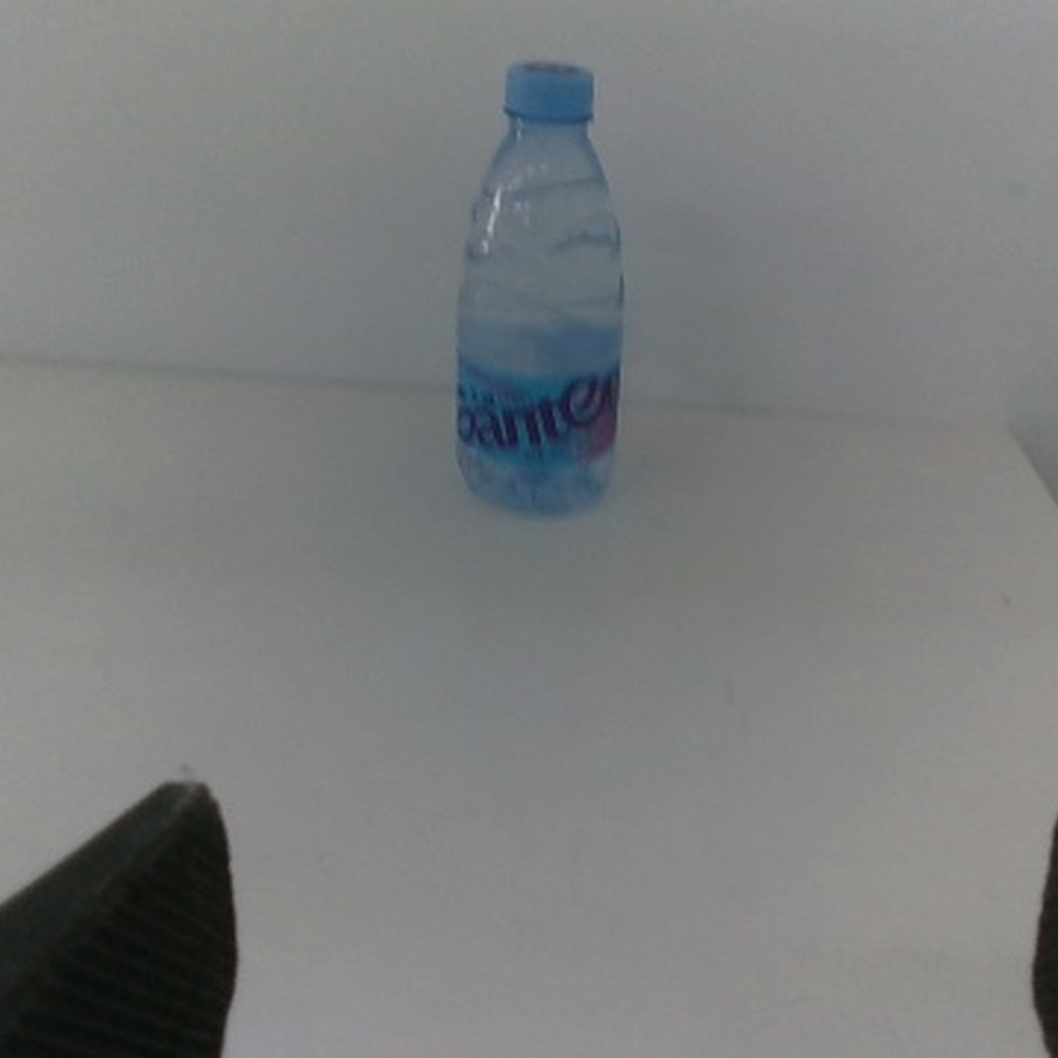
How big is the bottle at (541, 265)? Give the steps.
Actual size ~ 17.1 cm
Edges: (537, 513), (545, 63)
Apparent size = sqrt((545 - 537)**2 + (513 - 63)**2) = 450 px
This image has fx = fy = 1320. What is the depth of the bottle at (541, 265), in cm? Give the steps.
Depth = focal length * actual size / apparent size = 1320 * 17.1 / 450 = 50.2 cm
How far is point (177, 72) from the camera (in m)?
0.574
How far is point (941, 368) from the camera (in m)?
0.639
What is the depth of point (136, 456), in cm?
56.3
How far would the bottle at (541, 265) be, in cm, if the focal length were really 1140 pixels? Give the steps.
Depth = focal length * actual size / apparent size = 1140 * 17.1 / 450 = 43.3 cm
